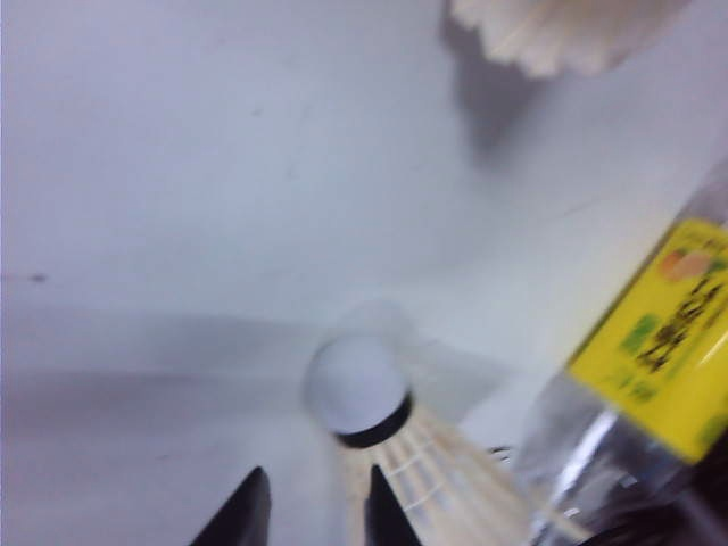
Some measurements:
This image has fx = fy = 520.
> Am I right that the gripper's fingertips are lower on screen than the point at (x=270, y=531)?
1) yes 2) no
2) no
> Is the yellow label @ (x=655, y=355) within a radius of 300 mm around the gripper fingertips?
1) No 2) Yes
2) Yes
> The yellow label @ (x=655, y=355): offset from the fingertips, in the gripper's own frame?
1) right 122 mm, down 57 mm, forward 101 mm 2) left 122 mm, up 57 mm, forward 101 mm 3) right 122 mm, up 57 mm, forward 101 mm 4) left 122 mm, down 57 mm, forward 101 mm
1) right 122 mm, down 57 mm, forward 101 mm
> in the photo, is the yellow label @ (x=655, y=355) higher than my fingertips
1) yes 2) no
1) yes
